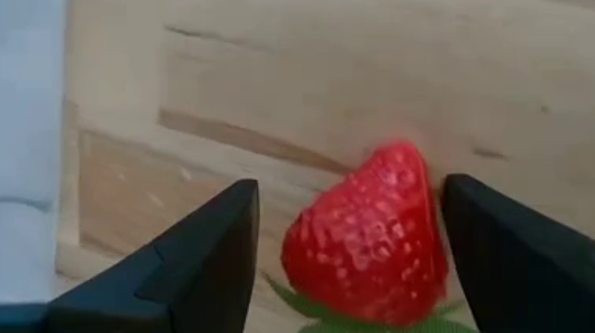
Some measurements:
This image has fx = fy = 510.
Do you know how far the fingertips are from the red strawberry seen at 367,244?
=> 0.016 metres
